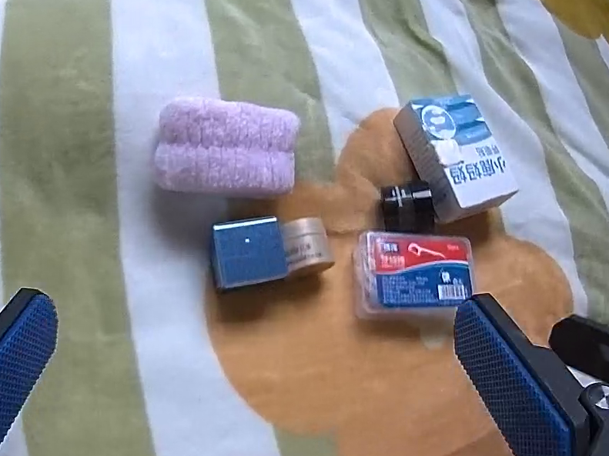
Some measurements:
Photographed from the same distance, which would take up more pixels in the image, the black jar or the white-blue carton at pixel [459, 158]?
the white-blue carton

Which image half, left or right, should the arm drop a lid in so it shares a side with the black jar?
right

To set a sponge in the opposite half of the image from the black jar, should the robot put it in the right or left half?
left

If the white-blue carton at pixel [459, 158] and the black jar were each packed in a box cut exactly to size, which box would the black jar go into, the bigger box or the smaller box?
the smaller box

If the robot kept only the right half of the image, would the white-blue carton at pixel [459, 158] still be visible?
yes

